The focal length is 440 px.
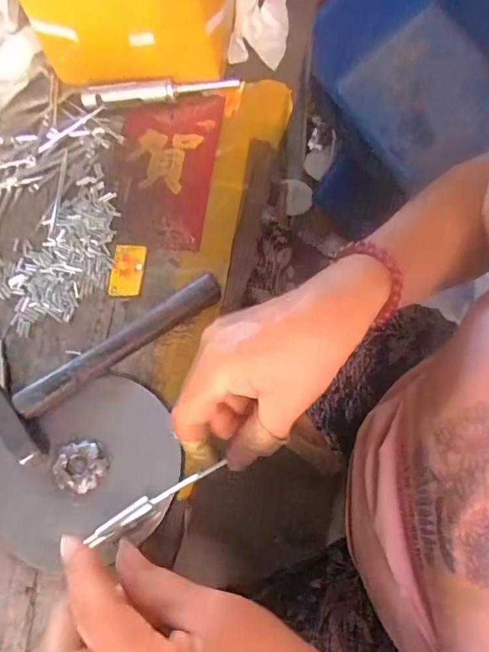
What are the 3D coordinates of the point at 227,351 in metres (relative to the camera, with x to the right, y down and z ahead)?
(-0.009, 0.017, 0.256)

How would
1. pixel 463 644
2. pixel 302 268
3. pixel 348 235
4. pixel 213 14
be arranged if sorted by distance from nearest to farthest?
pixel 463 644 → pixel 213 14 → pixel 302 268 → pixel 348 235

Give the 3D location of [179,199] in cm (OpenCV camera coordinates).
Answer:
(-5.0, -10.0, 39.6)

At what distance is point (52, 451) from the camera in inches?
11.70

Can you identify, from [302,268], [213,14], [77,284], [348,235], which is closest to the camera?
[77,284]

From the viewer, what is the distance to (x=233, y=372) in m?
0.253

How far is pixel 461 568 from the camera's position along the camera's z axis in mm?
242

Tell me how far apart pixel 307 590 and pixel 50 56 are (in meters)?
0.552

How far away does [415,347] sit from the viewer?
486mm

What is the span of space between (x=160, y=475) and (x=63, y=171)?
282mm

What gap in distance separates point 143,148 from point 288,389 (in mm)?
280

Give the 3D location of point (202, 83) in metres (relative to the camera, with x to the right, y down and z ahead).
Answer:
(-0.032, -0.209, 0.439)

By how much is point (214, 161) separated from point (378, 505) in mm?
338

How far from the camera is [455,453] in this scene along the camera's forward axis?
271 mm

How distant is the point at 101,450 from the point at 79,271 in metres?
0.147

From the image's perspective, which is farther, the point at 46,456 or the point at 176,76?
the point at 176,76

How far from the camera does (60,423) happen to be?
0.310 meters

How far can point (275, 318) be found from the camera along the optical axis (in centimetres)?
25.7

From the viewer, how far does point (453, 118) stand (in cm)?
85.5

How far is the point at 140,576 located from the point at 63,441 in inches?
4.44

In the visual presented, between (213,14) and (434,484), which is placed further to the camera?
(213,14)

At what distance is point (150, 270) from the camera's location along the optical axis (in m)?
0.369

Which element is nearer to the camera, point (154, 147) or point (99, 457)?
point (99, 457)
